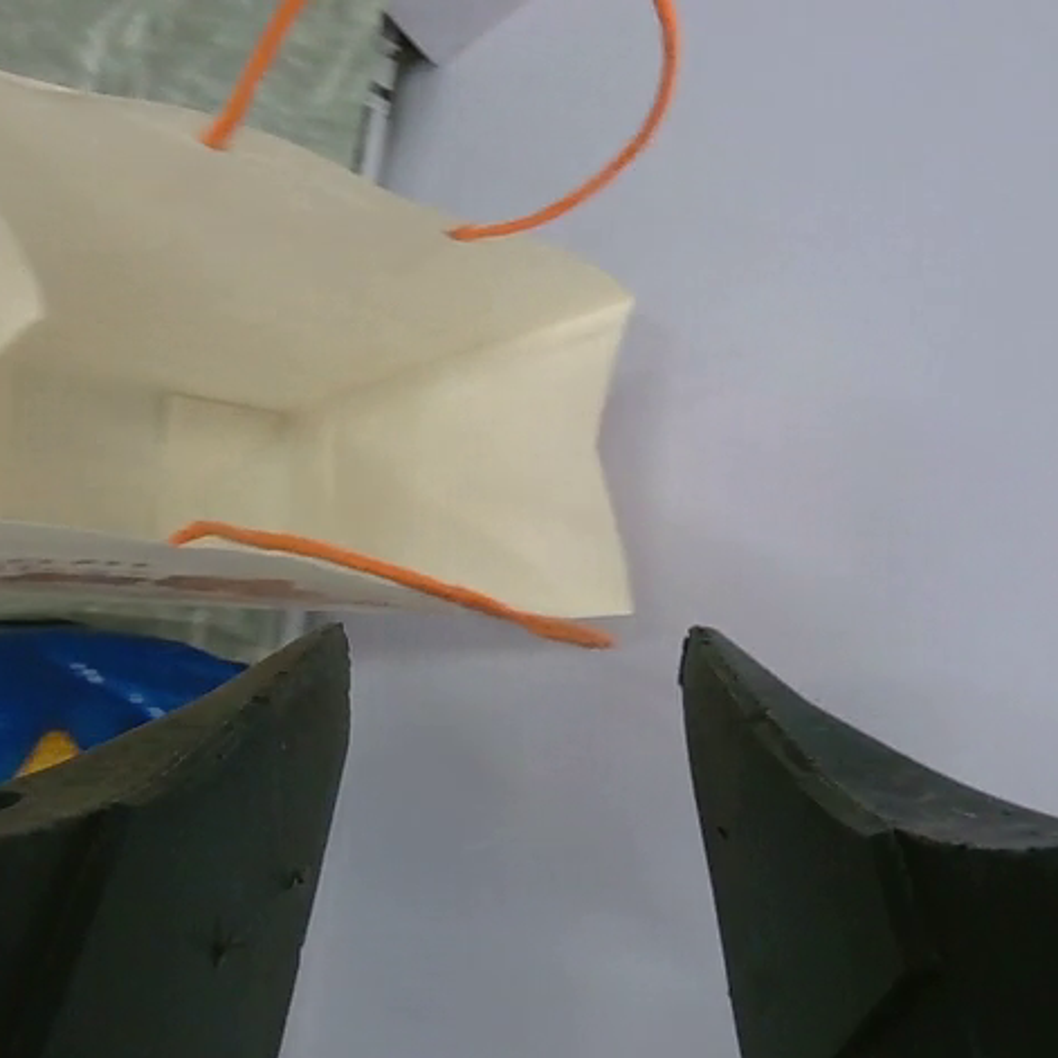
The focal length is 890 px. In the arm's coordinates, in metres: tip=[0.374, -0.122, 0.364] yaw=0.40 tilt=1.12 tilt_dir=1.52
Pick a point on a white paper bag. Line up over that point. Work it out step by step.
White paper bag: at (311, 405)
Spot straight below the gripper: (42, 613)
Error right in the picture ~ 0.116 m
Error up in the picture ~ 0.110 m
Picture right, in the arm's axes = (cos(yaw), sin(yaw)) = (cos(0.40), sin(0.40)) = (0.921, 0.389)
Picture up, in the arm's axes = (-sin(yaw), cos(yaw)) = (-0.389, 0.921)
Move = error right * picture right + error up * picture up = 0.116 * (0.921, 0.389) + 0.110 * (-0.389, 0.921) = (0.064, 0.146) m
Goal = tip + move = (0.374, -0.122) + (0.064, 0.146) = (0.438, 0.024) m
Length of the move = sqrt(0.064**2 + 0.146**2) = 0.159 m
Lined up to begin with (within 0.02 m)? 0.159 >= 0.02, so no
